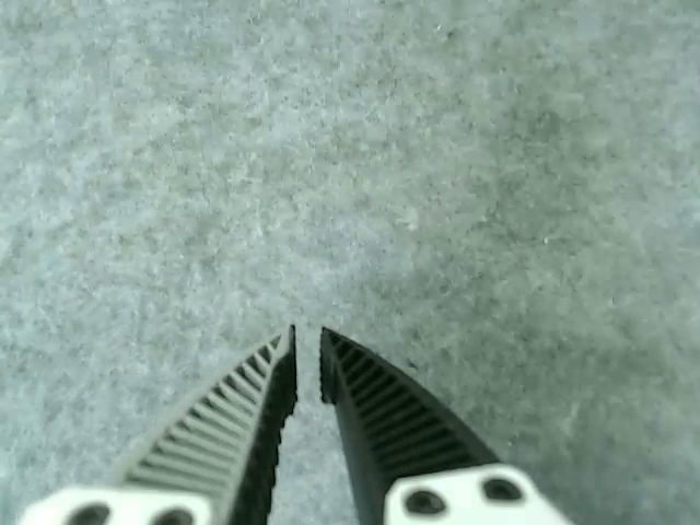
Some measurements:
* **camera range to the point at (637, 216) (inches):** 6.6
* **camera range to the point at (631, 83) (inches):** 7.0
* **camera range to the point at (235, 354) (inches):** 6.7
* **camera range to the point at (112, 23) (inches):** 8.3
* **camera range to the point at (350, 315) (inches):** 6.7
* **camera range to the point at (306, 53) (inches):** 7.7
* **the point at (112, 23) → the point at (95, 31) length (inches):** 0.3
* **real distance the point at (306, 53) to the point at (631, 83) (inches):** 4.8
